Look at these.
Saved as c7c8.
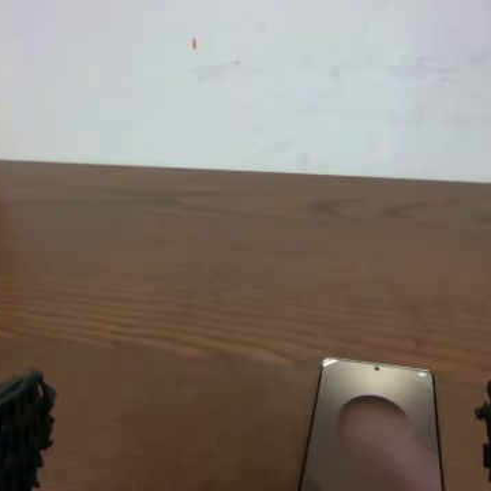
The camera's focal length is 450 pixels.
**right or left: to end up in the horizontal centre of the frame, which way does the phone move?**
Left

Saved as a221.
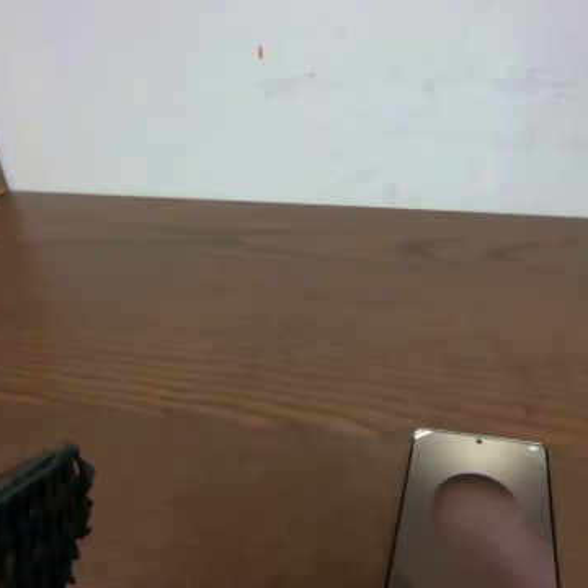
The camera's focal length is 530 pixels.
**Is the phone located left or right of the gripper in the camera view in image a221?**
Right

